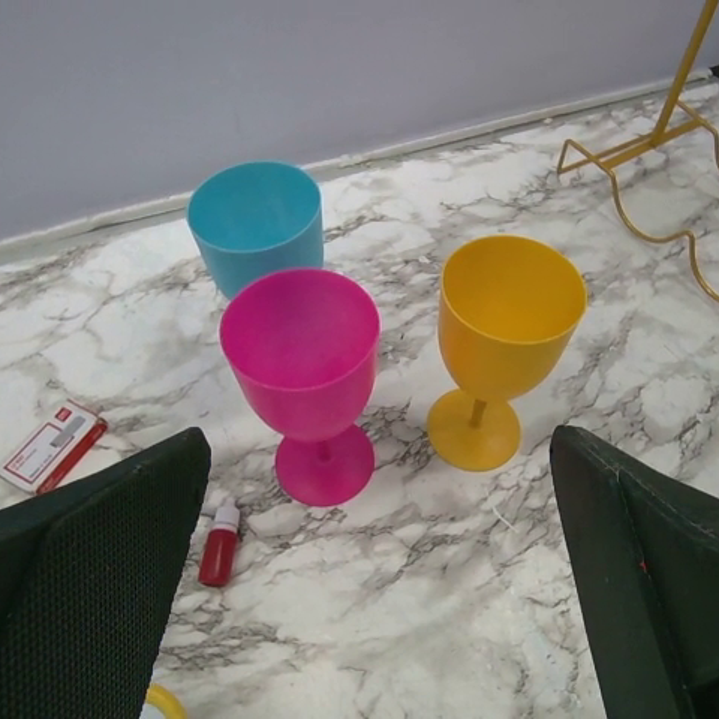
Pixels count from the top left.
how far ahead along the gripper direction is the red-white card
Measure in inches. 5.8 inches
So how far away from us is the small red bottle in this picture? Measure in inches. 15.3 inches
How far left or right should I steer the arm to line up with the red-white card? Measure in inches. Left 10.0 inches
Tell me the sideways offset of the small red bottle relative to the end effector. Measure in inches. Left 4.6 inches
